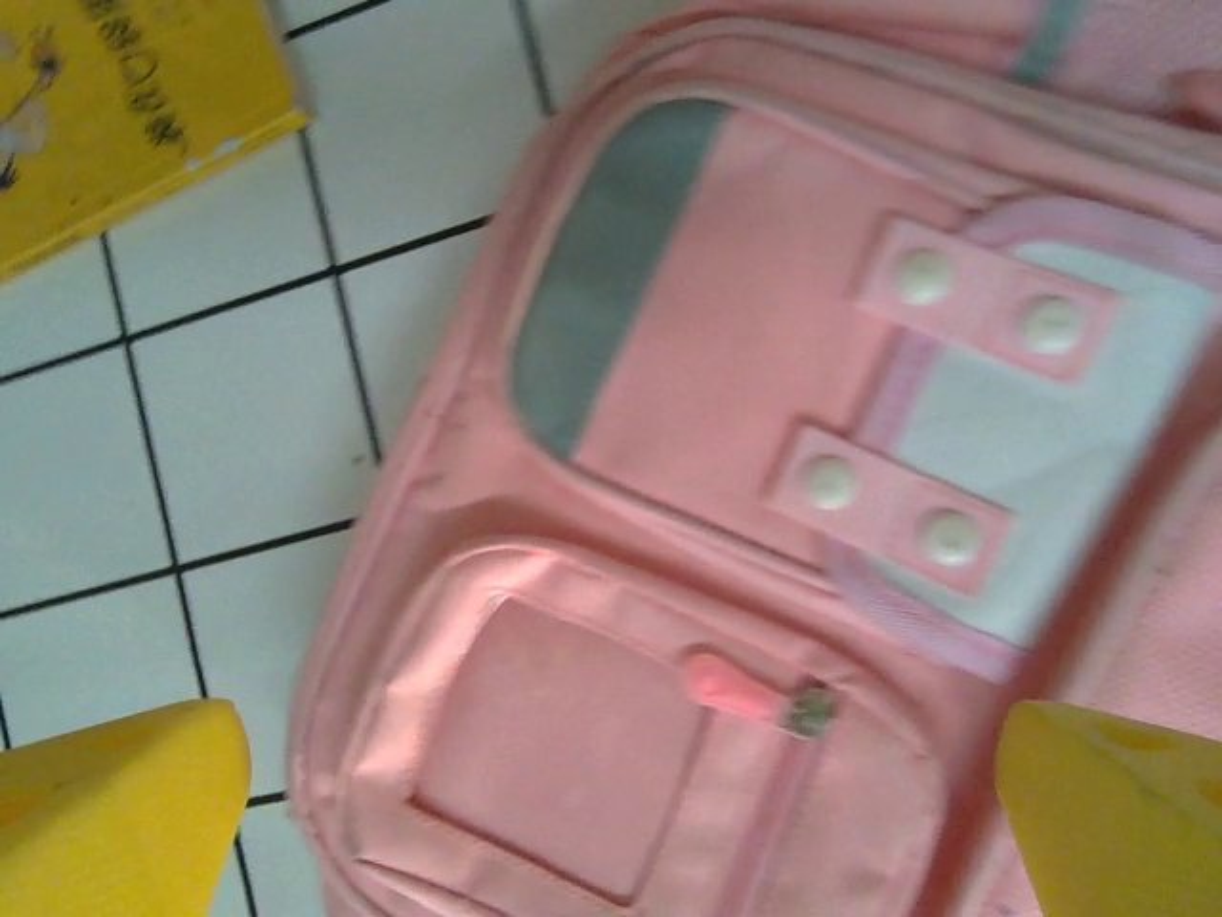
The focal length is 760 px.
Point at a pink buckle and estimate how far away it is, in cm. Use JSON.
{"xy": [965, 295], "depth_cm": 19.4}
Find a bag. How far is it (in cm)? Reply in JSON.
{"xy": [808, 453], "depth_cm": 20.8}
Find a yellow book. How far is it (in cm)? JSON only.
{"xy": [128, 96], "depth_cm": 30.4}
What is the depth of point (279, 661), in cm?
30.5
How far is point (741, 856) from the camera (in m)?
0.212
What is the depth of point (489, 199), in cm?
29.0
